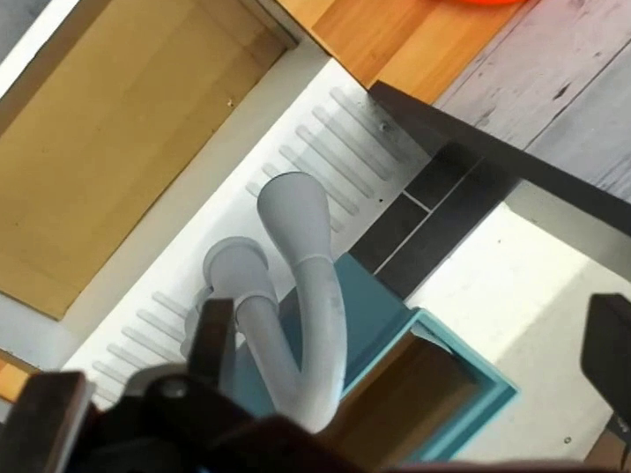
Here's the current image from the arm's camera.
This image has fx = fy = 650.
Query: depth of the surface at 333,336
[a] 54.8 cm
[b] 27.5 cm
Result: [b]
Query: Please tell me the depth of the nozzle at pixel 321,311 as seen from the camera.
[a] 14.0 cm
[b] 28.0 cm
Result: [b]
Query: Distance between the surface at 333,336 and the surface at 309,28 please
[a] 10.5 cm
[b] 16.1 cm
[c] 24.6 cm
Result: [c]
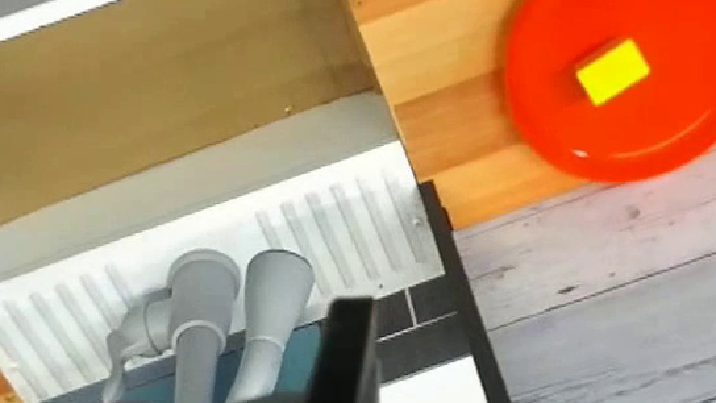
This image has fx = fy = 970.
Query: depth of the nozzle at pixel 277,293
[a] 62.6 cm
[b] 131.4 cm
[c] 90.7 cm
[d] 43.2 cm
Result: [a]
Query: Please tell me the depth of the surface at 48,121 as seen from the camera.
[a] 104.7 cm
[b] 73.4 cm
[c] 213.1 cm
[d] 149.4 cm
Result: [b]
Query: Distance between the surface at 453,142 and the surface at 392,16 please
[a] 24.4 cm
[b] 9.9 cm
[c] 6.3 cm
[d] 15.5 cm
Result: [b]
